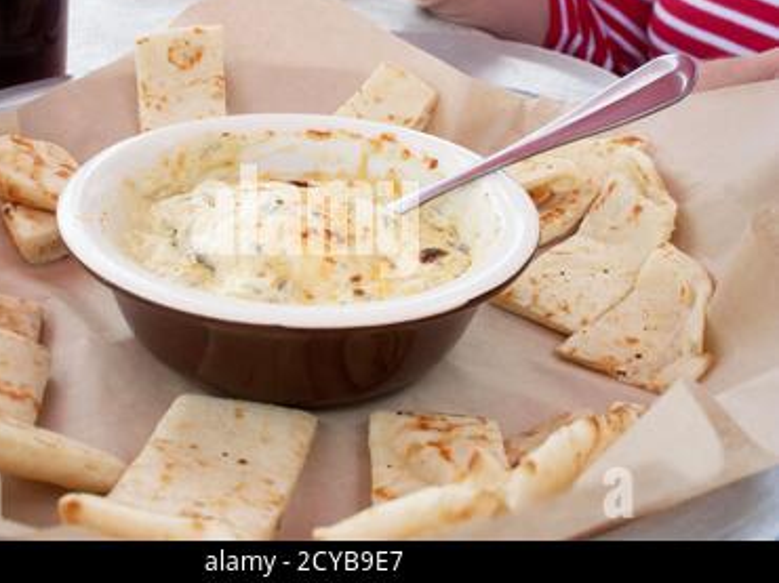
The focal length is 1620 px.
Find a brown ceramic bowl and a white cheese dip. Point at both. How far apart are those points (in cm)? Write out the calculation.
Brown ceramic bowl: pixel (300, 329), depth ≈ 48.0 cm
White cheese dip: pixel (291, 243), depth ≈ 51.6 cm
Offset across the image ≈ 2.6 cm
Depth offset = 51.6 - 48.0 = 3.6 cm
Distance = √(offset across the image² + depth offset²) = √(2.6² + 3.6²) = 4.4 cm
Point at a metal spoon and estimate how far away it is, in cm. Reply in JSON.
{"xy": [580, 121], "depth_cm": 56.5}
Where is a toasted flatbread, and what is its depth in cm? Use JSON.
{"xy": [500, 493], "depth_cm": 41.1}
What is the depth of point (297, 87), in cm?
68.6
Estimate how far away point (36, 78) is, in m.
0.699
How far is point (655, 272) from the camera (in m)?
0.562
